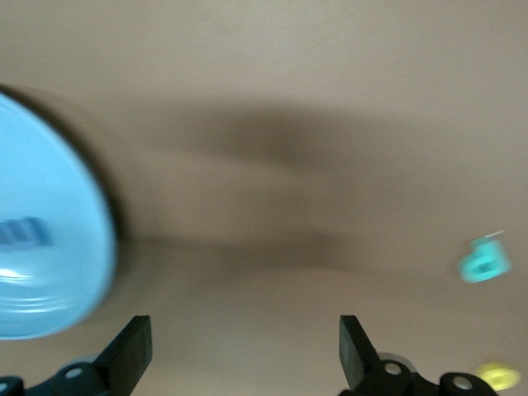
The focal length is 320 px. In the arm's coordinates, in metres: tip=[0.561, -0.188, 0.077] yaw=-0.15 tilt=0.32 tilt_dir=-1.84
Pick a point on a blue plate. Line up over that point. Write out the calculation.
Blue plate: pixel (58, 237)
Where the gripper would land: (256, 239)
Offset right in the picture ≈ -0.147 m
Offset up in the picture ≈ 0.008 m
Picture right, in the arm's axes = (cos(yaw), sin(yaw)) = (cos(-0.15), sin(-0.15)) = (0.989, -0.149)
Picture up, in the arm's axes = (-sin(yaw), cos(yaw)) = (0.149, 0.989)
Move = offset right · picture right + offset up · picture up = -0.147 · (0.989, -0.149) + 0.008 · (0.149, 0.989) = (-0.144, 0.030) m
New position = tip + move = (0.561, -0.188) + (-0.144, 0.030) = (0.417, -0.158) m
Length of the move = √((-0.144)² + 0.030²) = 0.147 m
Lined up before the move (within 0.02 m)? 0.147 ≥ 0.02, so no
